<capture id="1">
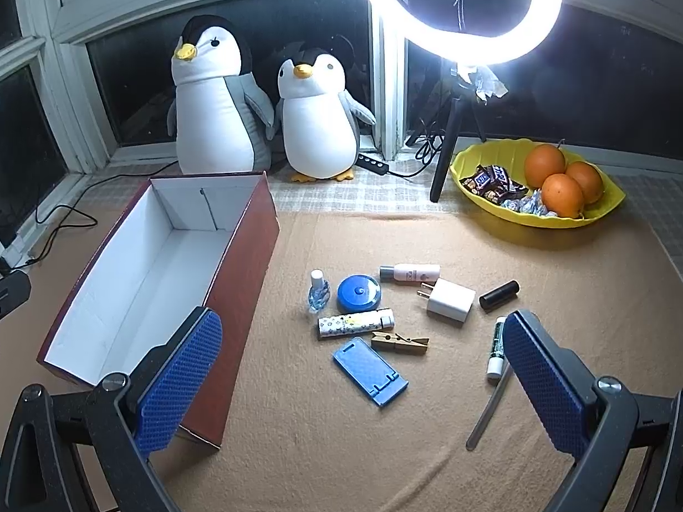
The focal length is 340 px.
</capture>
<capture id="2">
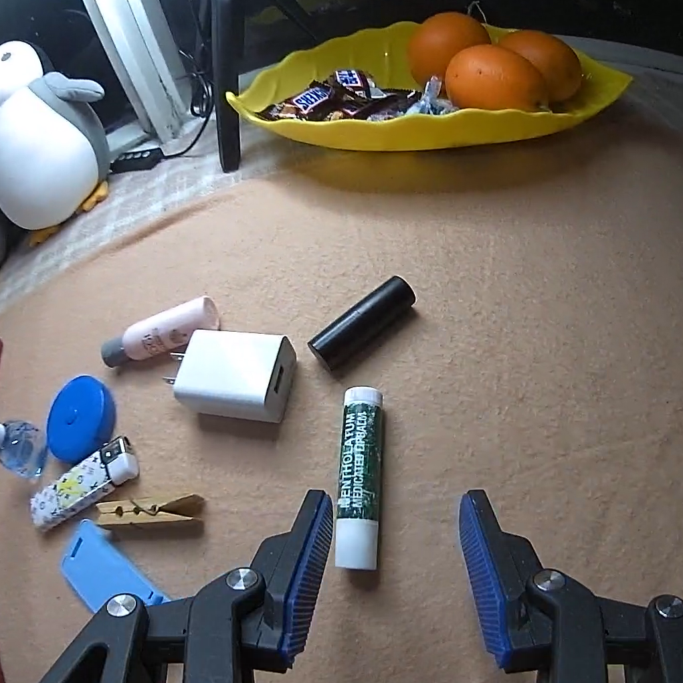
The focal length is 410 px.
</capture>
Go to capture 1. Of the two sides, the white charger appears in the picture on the right.
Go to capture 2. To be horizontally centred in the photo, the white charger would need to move right.
